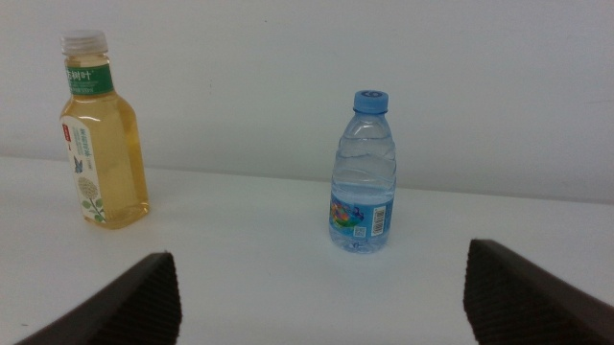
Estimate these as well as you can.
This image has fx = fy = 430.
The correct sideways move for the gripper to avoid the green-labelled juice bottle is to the right.
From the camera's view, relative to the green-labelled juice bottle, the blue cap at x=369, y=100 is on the right.
